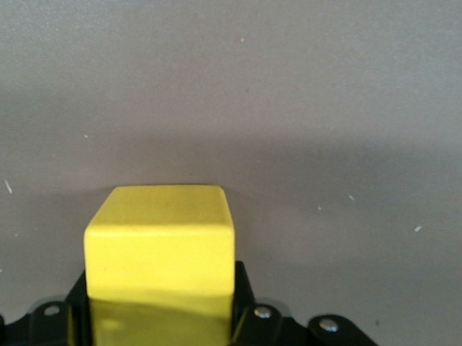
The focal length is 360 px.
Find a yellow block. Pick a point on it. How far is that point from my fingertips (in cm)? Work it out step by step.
Where the fingertips would meet: at (169, 280), depth: about 16.4 cm
Yellow block: at (160, 240), depth: about 11.9 cm
Forward = object depth - fingertip depth = 11.9 - 16.4 = -4.5 cm
Right of the fingertips: about 0.0 cm
Down from the fingertips: about -3.0 cm
Total distance = sqrt(forward^2 + right^2 + down^2) = sqrt((-4.5)^2 + 0.0^2 + (-3.0)^2) = 5.4 cm
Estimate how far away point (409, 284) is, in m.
0.175
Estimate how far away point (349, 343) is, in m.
0.098
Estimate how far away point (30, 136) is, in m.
0.158
